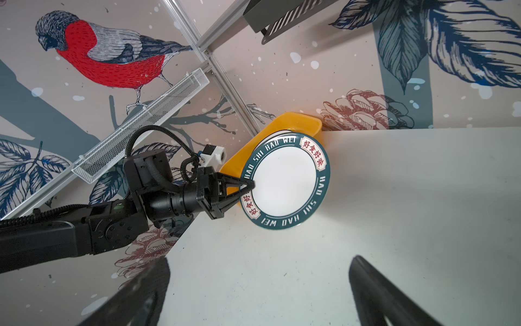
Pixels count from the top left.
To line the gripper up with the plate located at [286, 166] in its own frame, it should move 56 millimeters to the right and 83 millimeters down.
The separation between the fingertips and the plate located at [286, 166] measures 269 millimeters.
